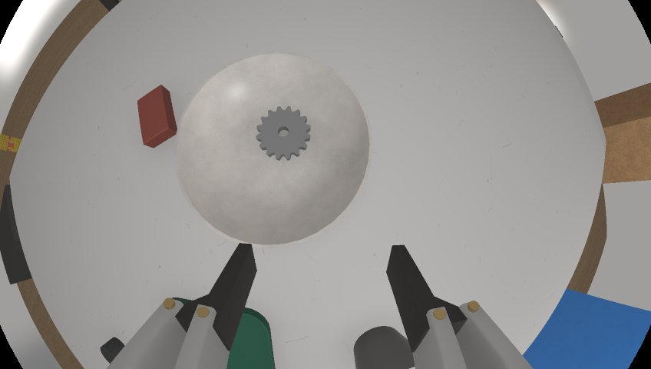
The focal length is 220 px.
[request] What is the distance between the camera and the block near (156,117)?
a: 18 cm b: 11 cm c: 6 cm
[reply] a
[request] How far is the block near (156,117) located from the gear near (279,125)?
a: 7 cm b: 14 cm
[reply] b
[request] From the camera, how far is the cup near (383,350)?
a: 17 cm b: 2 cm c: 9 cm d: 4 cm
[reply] a
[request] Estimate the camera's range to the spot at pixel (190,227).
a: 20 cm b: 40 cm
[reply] a
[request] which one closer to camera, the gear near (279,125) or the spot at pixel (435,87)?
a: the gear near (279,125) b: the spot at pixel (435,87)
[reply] a
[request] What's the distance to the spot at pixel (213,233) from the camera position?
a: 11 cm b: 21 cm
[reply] b
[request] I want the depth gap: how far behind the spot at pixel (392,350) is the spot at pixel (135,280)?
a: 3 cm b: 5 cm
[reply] a
